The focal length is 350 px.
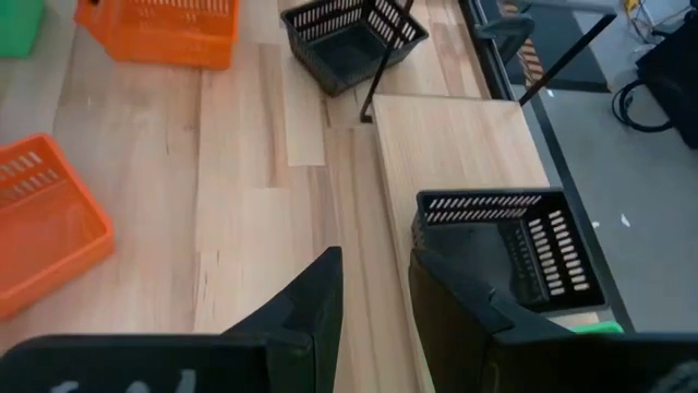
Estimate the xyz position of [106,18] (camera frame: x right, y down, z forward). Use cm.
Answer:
(-24.8, -18.6, 36.2)

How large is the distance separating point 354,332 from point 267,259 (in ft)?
0.363

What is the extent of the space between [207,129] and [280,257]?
0.166 m

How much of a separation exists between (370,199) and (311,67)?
0.178m

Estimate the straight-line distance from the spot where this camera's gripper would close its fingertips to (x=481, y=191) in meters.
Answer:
0.233

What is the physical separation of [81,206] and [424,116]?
14.25 inches

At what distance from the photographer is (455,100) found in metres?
0.425

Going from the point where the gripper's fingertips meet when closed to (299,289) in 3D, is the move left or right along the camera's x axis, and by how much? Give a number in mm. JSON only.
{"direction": "left", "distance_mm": 21}

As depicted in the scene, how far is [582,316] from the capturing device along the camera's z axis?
0.980ft

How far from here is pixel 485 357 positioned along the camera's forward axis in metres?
0.061

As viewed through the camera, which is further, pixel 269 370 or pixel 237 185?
pixel 237 185

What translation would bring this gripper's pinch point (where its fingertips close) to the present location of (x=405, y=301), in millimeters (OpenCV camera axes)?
(45, 81, 233)

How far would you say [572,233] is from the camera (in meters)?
0.325

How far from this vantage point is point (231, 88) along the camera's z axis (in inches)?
16.57

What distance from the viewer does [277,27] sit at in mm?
474

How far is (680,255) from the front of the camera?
1.543 meters

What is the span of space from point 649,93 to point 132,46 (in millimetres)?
2457

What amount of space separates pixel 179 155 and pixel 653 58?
2406 millimetres

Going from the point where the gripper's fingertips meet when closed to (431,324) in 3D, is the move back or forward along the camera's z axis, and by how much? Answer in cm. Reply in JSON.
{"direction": "back", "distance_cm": 2.3}

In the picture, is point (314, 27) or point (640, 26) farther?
point (640, 26)

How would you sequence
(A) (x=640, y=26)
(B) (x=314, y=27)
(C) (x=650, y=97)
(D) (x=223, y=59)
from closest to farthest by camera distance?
(D) (x=223, y=59), (B) (x=314, y=27), (C) (x=650, y=97), (A) (x=640, y=26)

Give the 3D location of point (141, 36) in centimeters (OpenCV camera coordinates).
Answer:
(-21.7, -17.1, 37.1)

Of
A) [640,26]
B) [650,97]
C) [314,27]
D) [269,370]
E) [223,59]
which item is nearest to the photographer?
[269,370]

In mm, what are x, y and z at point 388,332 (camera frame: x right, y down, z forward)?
(41, 131, 349)

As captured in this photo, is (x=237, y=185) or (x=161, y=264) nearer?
(x=161, y=264)

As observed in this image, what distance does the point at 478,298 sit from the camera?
0.072 meters

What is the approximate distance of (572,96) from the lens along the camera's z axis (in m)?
1.799
